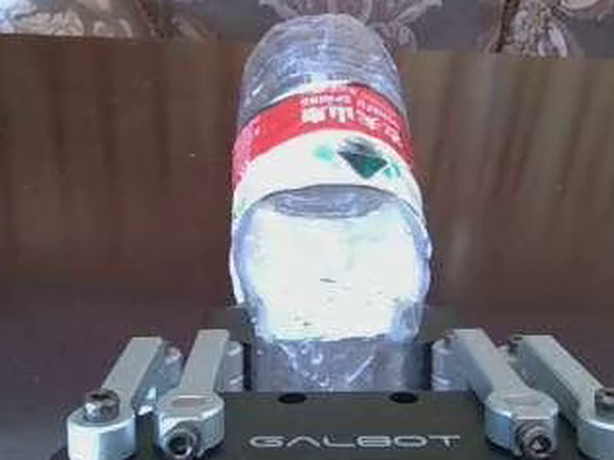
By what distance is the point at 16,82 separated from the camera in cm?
39.1

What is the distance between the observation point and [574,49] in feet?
4.299

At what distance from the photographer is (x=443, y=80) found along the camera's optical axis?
41.9cm

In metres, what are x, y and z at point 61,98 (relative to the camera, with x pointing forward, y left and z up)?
(0.380, 0.124, 0.066)

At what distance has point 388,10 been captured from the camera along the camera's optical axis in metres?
1.317

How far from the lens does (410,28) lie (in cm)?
132.6

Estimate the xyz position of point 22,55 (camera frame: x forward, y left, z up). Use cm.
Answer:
(41.7, 15.9, 9.7)

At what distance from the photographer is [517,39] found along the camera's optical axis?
134.7 cm

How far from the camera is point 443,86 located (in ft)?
1.352

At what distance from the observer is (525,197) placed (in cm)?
32.3

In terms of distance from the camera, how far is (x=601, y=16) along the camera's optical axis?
1.291 meters
